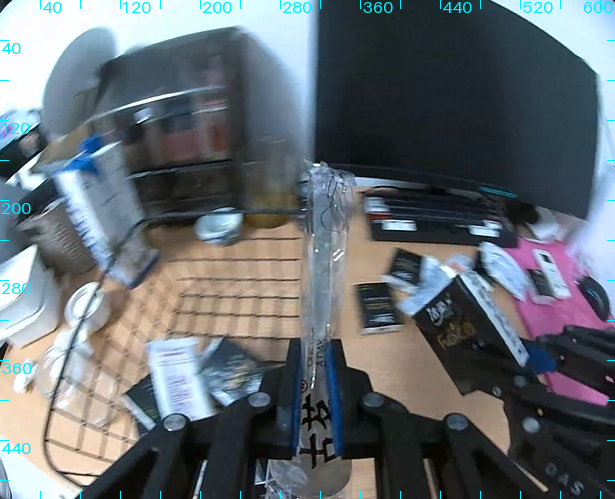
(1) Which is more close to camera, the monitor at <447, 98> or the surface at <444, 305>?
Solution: surface at <444, 305>
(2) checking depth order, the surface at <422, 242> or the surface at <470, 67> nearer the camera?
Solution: surface at <470, 67>
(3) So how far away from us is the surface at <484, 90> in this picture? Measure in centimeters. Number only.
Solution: 25.7
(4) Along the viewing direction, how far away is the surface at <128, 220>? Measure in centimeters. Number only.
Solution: 30.9
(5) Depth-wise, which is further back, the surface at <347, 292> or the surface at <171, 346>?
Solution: surface at <347, 292>
